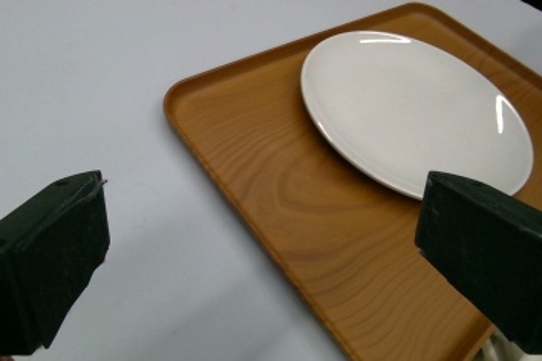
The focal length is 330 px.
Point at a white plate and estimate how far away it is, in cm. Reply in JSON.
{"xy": [411, 107], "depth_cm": 30.3}
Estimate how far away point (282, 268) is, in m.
0.200
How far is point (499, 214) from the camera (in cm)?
7.1
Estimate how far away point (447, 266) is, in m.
0.085
